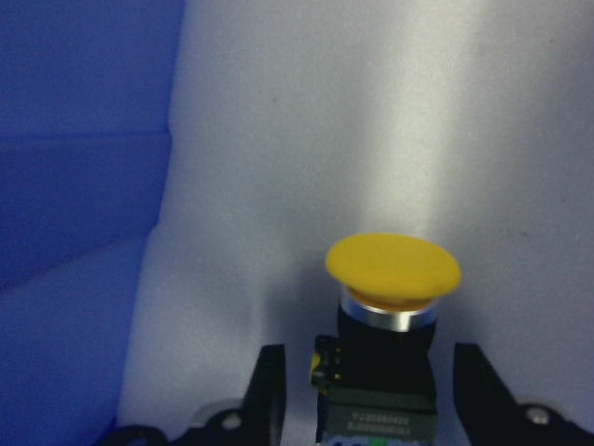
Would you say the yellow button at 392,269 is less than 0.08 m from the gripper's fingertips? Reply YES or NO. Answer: YES
